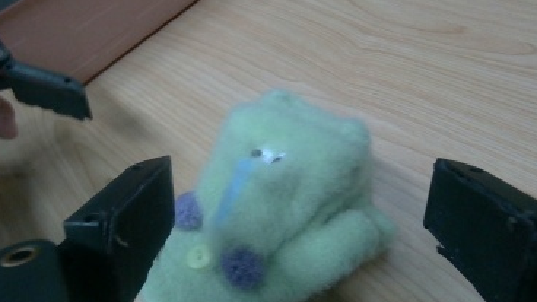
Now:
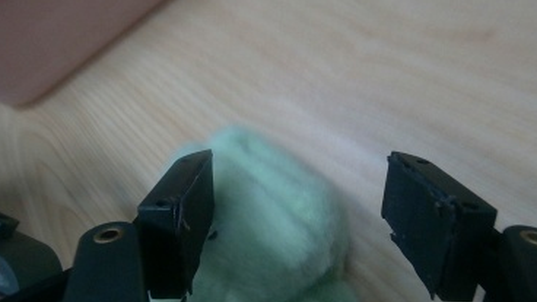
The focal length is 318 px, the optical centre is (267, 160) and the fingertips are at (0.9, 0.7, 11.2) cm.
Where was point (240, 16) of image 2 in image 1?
[252, 20]
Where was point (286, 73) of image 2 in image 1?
[301, 63]
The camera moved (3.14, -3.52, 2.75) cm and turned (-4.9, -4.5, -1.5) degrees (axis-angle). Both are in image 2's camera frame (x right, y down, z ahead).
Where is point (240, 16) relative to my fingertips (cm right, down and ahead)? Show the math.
In image 1: (252, 20)
Lens distortion: small
Corrected for the turn = (252, 20) rotated by (4.9, 4.5, 1.5) degrees = (281, -14)
Shift in x = 281 - 240 = 41 px
Pixels from centre = 281 - 267 = 14 px
Depth = (focal length · move right - pixels from centre · move ahead) / shift = (318 · 3.14 - 14 · 2.75) / 41 = (998.52 - 38.5) / 41 = 960.02 / 41 = 23.4 cm
Right of the camera = (x - centre x) · depth / focal length = (240 - 267) · 23.4 / 318 = -2.0 cm
Down from the camera = (y - centre y) · depth / focal length = (16 - 160) · 23.4 / 318 = -10.6 cm
Offset = (right, down, depth) - fingertips = (-2.0, -10.6, 23.4) - (0.9, 0.7, 11.2) = (-2.9, -11.3, 12.2) cm
Between the fingers? no
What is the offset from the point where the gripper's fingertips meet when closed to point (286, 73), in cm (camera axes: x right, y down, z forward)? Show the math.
In image 1: (301, 63)
Lens distortion: small
Corrected for the turn = (301, 63) rotated by (4.9, 4.5, 1.5) degrees = (331, 32)
Shift in x = 331 - 286 = 45 px
Pixels from centre = 331 - 267 = 64 px
Depth = (focal length · move right - pixels from centre · move ahead) / shift = (318 · 3.14 - 64 · 2.75) / 45 = (998.52 - 176) / 45 = 822.52 / 45 = 18.3 cm
Right of the camera = (x - centre x) · depth / focal length = (286 - 267) · 18.3 / 318 = 1.1 cm
Down from the camera = (y - centre y) · depth / focal length = (73 - 160) · 18.3 / 318 = -5.0 cm
Offset = (right, down, depth) - fingertips = (1.1, -5.0, 18.3) - (0.9, 0.7, 11.2) = (0.2, -5.7, 7.1) cm
Between the fingers? no
